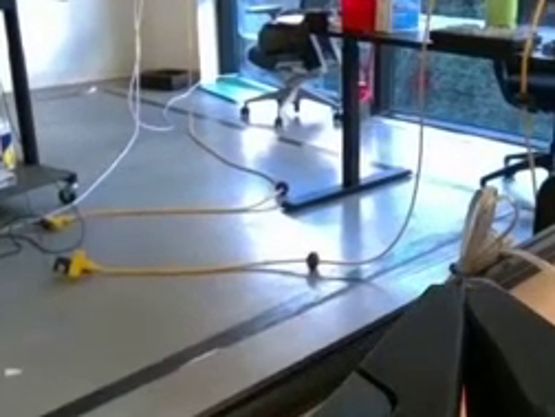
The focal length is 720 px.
The range from the camera to point (439, 232) is 8.6 feet.
The range from the camera to point (344, 16) is 8.4 feet.
The range from the camera to point (353, 155) is 9.9 feet.
The range from the camera to point (364, 250) is 8.1 feet.
The range from the camera to point (56, 221) is 9.2 feet.
